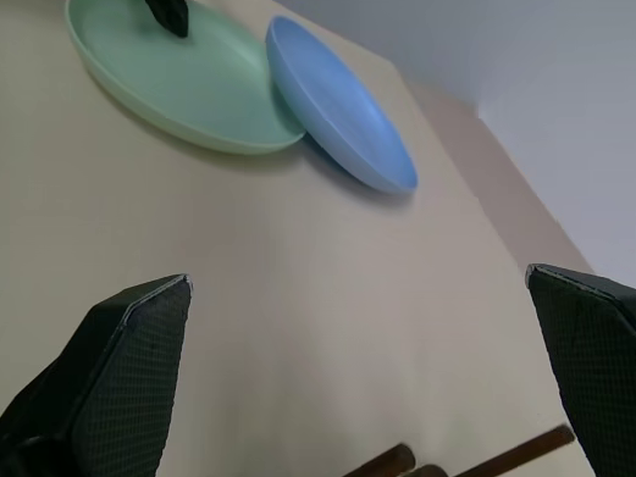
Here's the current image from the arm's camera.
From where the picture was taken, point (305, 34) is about 46.2 centimeters away.
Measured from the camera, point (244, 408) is 21.1 centimeters away.
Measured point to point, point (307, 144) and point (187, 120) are 10.5 centimeters apart.
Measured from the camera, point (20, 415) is 5.7 centimeters away.
